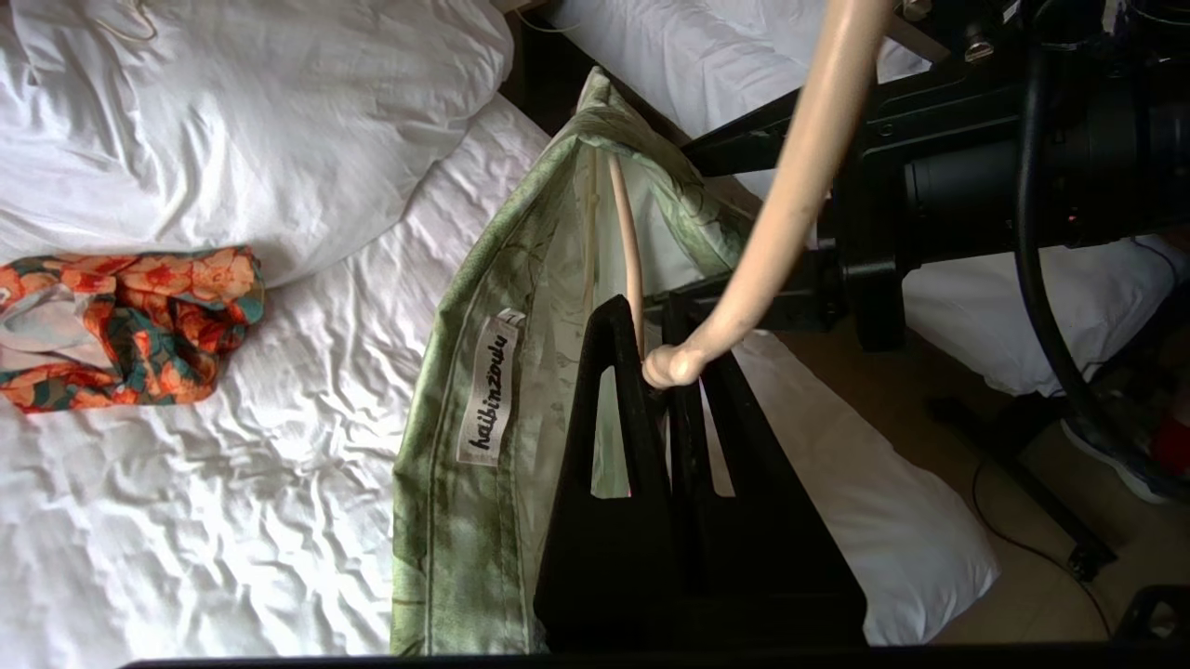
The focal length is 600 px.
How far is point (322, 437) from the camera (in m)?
0.881
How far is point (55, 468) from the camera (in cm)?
84.3
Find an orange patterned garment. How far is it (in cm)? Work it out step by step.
Location: (130, 321)
Edges: (128, 254), (135, 404)
Size in the image = sqrt((135 - 128)^2 + (404 - 254)^2) = 150 px
Real size: about 22.4 cm
Distance = focal length * real size / size in the image = 600 * 22.4 / 150 = 89.6 cm
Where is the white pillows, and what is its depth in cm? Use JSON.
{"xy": [232, 112], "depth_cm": 87.6}
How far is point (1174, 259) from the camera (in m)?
1.090
